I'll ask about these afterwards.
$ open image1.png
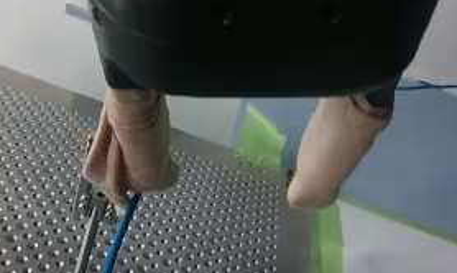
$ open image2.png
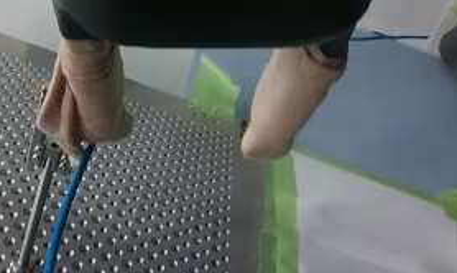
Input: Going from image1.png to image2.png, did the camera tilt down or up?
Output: down
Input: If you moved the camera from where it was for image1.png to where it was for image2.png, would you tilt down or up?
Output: down
